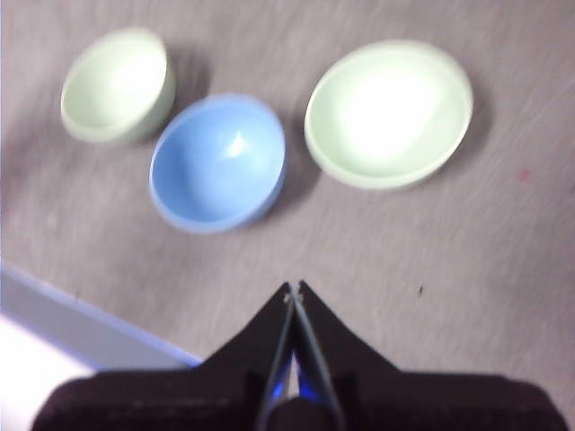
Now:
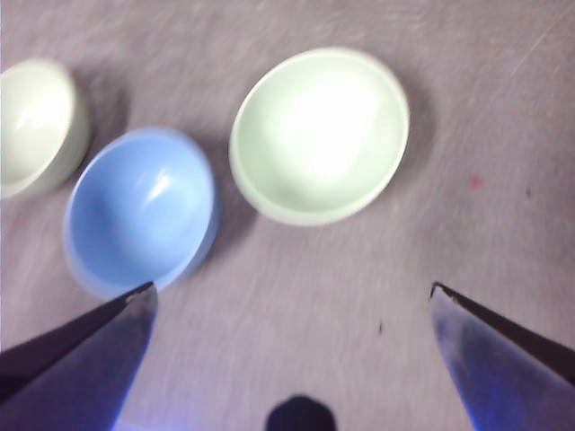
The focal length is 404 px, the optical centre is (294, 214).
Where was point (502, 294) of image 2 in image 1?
[539, 273]
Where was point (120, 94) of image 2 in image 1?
[203, 71]
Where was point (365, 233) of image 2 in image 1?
[416, 208]
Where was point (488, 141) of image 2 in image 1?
[539, 140]
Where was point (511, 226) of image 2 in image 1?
[554, 215]
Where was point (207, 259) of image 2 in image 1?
[266, 216]
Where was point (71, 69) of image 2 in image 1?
[164, 41]
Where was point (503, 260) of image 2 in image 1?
[543, 244]
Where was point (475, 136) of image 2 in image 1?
[528, 135]
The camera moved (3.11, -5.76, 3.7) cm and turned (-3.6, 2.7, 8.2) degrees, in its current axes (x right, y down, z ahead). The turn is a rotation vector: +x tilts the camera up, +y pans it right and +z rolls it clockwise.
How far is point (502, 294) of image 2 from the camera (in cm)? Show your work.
Match in image 1: (539, 273)
Lens distortion: small
With the camera's turn undone = (539, 273) rotated by (3.6, -2.7, -8.2) degrees = (517, 213)
Disparity in y = 213 - 294 = -81 px
Pixels from centre = 213 - 214 = -1 px
Depth = (focal length · move down - pixels from centre · move ahead) / disparity = (404 · (-5.76) - (-1) · 3.7) / (-81) = (-2327.04 - (-3.7)) / (-81) = -2323.34 / (-81) = 28.7 cm
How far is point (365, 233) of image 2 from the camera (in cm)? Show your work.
Match in image 1: (416, 208)
Lens distortion: small
With the camera's turn undone = (416, 208) rotated by (3.6, -2.7, -8.2) degrees = (392, 167)
Disparity in y = 167 - 233 = -66 px
Pixels from centre = 167 - 214 = -47 px
Depth = (focal length · move down - pixels from centre · move ahead) / disparity = (404 · (-5.76) - (-47) · 3.7) / (-66) = (-2327.04 - (-173.9)) / (-66) = -2153.14 / (-66) = 32.6 cm
